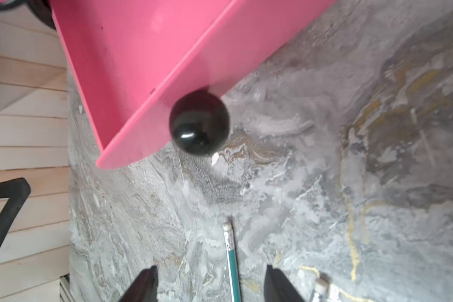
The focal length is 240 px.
To aim at the round black knob at (199,114), where should the TCP go, across and up or down? In centimetres, please.
Answer:
left by 1, up by 5
How far in the gripper's pointing direction does the round black knob at (199,114) lie beyond the fingertips? In centimetres, please.
Answer:
4
